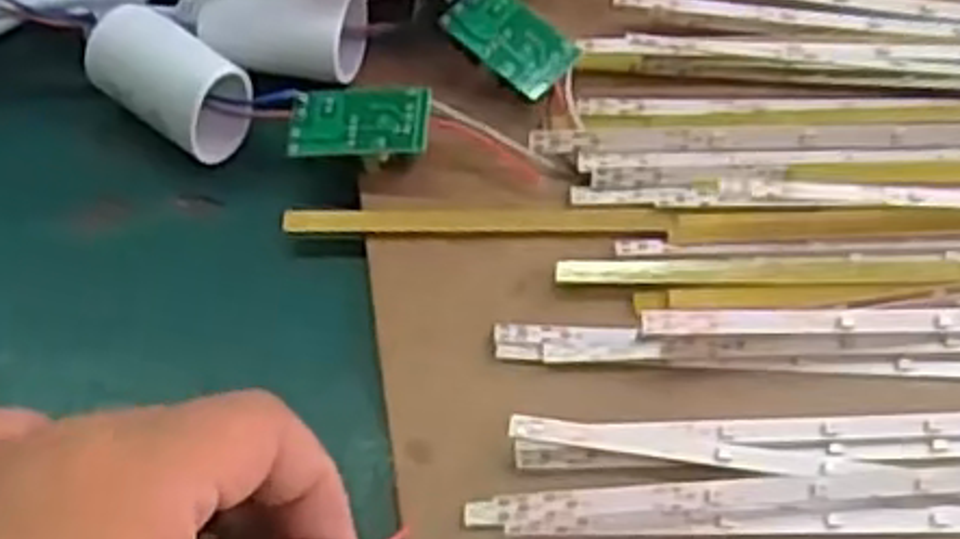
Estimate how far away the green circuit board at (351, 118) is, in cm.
33.1
